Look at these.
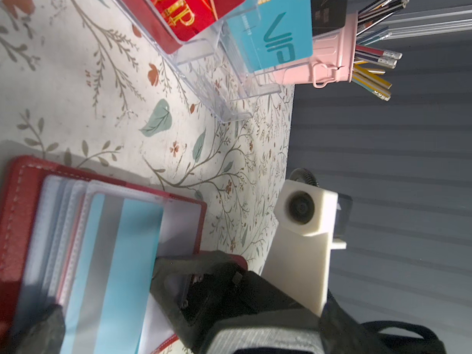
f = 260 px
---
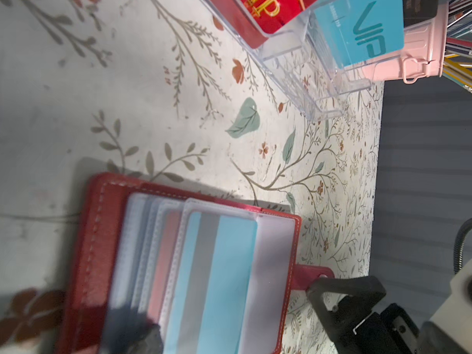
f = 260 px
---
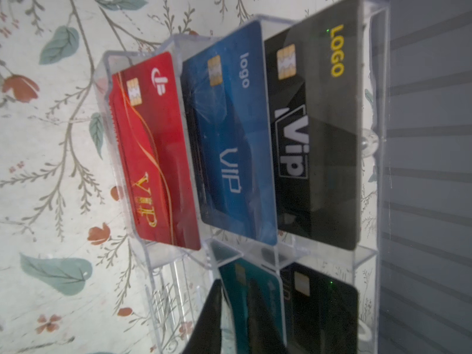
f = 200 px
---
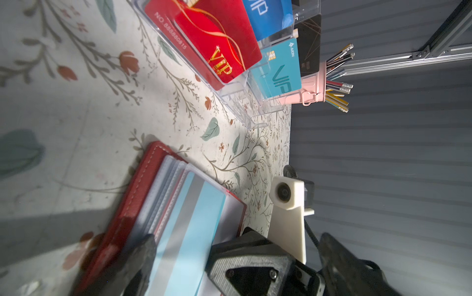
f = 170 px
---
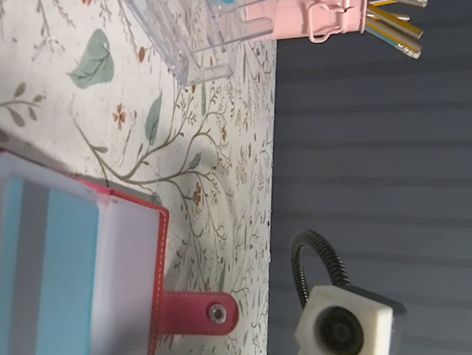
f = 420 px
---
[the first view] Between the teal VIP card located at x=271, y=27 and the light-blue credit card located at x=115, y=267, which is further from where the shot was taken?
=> the teal VIP card
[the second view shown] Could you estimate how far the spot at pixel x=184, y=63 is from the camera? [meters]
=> 0.124 metres
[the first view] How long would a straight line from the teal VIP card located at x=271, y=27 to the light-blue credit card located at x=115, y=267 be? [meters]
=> 0.182 metres
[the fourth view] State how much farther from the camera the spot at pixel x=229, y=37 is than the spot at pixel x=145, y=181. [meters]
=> 0.030 metres
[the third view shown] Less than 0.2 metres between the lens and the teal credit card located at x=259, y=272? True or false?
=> true
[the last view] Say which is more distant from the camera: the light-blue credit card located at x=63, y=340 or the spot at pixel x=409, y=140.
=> the spot at pixel x=409, y=140
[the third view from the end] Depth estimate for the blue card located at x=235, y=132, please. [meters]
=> 0.091 metres
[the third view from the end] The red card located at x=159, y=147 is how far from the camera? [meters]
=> 0.096 metres
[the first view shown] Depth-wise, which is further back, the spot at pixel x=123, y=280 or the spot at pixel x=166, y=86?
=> the spot at pixel x=166, y=86
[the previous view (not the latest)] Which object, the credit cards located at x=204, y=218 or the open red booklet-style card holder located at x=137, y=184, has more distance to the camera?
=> the credit cards
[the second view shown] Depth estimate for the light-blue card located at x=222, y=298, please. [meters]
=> 0.132 metres
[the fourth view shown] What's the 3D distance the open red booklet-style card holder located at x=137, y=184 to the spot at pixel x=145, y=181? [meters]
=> 0.004 metres
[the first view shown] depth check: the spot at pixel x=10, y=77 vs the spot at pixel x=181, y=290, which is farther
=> the spot at pixel x=181, y=290
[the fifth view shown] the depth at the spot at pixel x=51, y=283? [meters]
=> 0.102 metres
